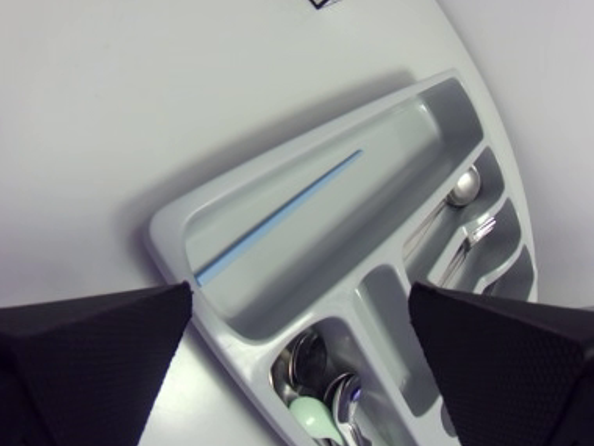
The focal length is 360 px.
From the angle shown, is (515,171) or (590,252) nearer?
(515,171)

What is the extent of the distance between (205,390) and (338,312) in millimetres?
89

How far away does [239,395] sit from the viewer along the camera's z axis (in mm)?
193

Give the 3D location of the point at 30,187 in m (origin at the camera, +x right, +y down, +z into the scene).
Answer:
(-0.137, -0.016, 0.144)

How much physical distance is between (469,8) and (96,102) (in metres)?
0.654

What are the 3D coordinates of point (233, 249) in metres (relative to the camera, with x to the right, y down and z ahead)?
(-0.036, 0.015, 0.203)

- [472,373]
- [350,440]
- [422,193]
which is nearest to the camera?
[472,373]

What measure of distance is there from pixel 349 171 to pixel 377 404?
179 millimetres

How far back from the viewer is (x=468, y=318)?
7.1 centimetres

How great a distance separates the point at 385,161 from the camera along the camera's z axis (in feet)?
1.030

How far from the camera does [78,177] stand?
0.162 metres

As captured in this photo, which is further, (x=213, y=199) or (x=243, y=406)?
(x=243, y=406)

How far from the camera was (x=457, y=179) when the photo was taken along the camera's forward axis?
286 mm

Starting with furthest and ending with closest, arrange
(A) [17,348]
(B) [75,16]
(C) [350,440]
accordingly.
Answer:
(C) [350,440] > (B) [75,16] > (A) [17,348]

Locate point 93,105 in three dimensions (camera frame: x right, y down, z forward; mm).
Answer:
(-117, -65, 171)

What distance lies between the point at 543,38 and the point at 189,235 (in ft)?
2.171

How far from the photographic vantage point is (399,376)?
0.842 feet

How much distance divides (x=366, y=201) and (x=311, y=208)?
0.061 m

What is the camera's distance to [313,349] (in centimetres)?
20.5

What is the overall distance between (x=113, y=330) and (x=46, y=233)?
0.403ft

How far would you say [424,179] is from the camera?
12.27 inches

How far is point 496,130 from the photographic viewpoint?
0.544m
